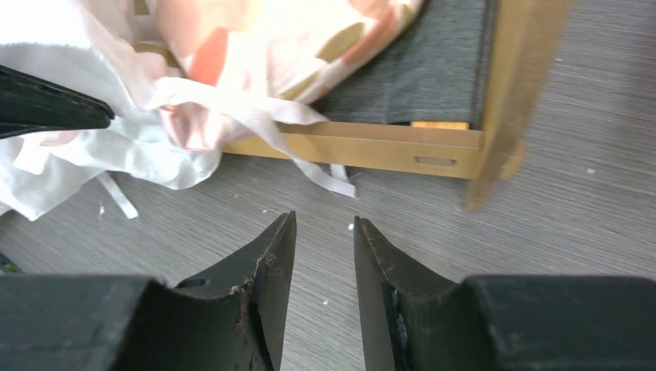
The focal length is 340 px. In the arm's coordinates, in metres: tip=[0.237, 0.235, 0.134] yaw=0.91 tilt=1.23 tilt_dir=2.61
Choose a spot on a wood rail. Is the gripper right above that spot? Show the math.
Wood rail: pixel (363, 148)
Spot straight below the gripper: (378, 256)
Offset right in the picture ≈ 0.012 m (measured in the arm's xy plane; from this camera angle, the point appears left of the landing spot)
Offset up in the picture ≈ 0.051 m
Picture right, in the arm's axes = (cos(yaw), sin(yaw)) = (cos(0.91), sin(0.91)) = (0.614, 0.790)
Picture up, in the arm's axes = (-sin(yaw), cos(yaw)) = (-0.790, 0.614)
Move = offset right · picture right + offset up · picture up = 0.012 · (0.614, 0.790) + 0.051 · (-0.790, 0.614) = (-0.033, 0.041) m
Goal = tip + move = (0.237, 0.235) + (-0.033, 0.041) = (0.204, 0.276) m
Length of the move = √((-0.033)² + 0.041²) = 0.053 m
Lined up (within 0.02 m)? 0.053 ≥ 0.02, so no
